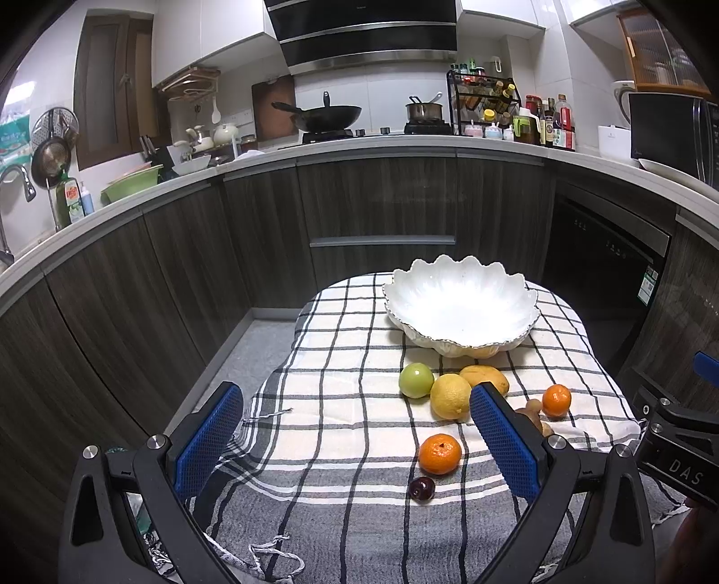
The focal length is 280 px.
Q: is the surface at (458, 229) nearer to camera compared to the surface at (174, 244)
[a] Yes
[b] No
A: b
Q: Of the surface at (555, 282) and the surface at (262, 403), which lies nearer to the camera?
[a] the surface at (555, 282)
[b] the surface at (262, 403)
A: b
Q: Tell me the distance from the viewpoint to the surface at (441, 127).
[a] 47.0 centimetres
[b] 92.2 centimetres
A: b
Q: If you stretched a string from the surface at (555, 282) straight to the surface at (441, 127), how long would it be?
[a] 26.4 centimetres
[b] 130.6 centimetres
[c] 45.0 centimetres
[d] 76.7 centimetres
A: d
